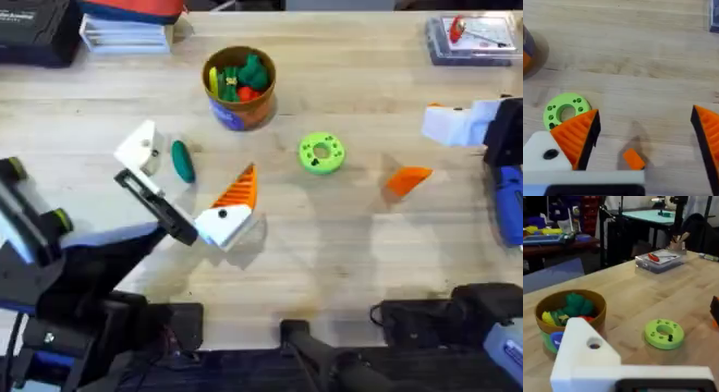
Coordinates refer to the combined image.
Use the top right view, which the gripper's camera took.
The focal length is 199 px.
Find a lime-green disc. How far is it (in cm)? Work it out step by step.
Position in the image: (564, 110)
Endpoints: (543, 117), (584, 97)
Span in the image = √((584 - 543)² + (117 - 97)²) = 46 px
Physical span ≈ 8.5 cm
Distance = focal length × physical span / span in the image = 199 × 8.5 / 46 = 36.8 cm
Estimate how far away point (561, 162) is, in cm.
11.1
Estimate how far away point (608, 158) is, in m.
0.377
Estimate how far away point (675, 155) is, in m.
0.378
